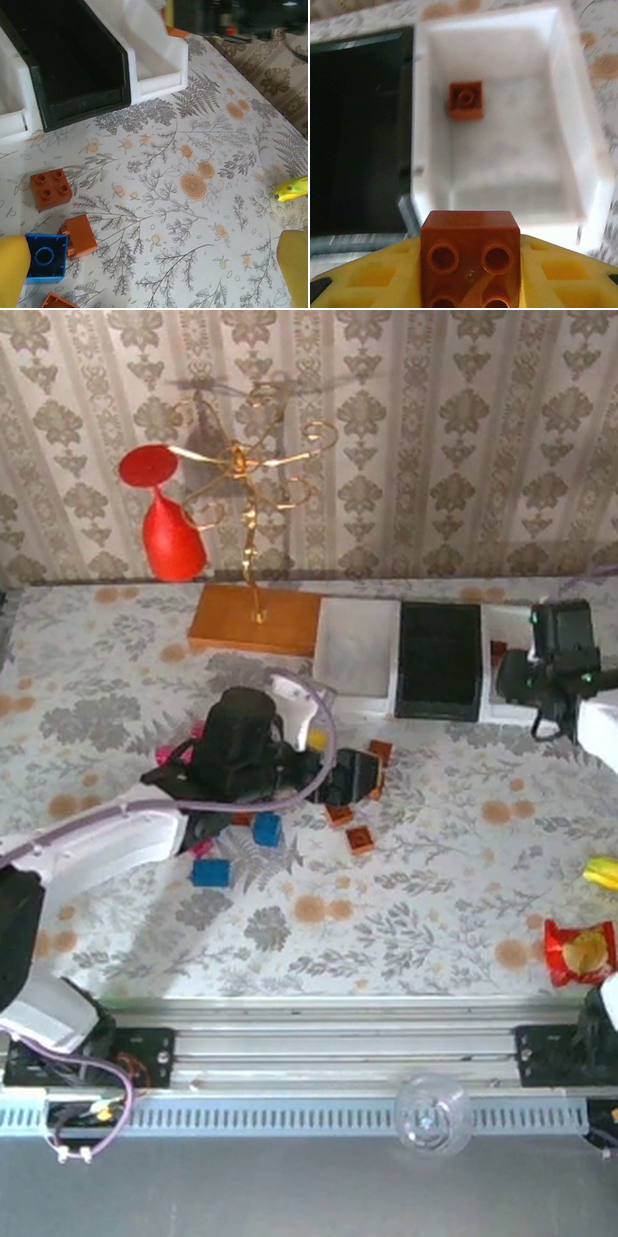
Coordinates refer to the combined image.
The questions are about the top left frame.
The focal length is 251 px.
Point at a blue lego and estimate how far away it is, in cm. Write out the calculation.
Position in the image: (45, 257)
Endpoints: (47, 234), (47, 281)
Span in pixels = 281 - 234 = 47 px
Physical span ~ 3.4 cm
Depth = focal length * physical span / span in pixels = 251 * 3.4 / 47 = 18.2 cm
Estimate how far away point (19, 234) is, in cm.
22.4
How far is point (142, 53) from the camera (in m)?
0.43
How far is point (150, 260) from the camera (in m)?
0.26
